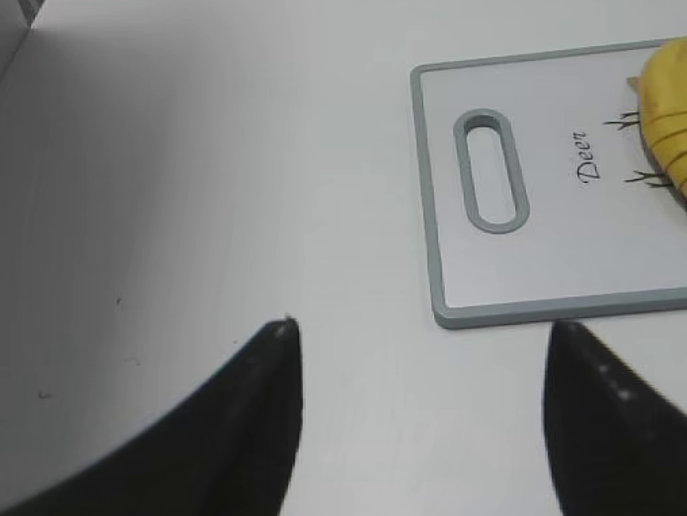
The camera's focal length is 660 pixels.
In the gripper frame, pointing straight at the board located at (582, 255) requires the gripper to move down.
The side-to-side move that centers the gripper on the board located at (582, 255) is 9.9 centimetres right.
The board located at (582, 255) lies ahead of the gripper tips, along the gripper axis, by 26.0 centimetres.
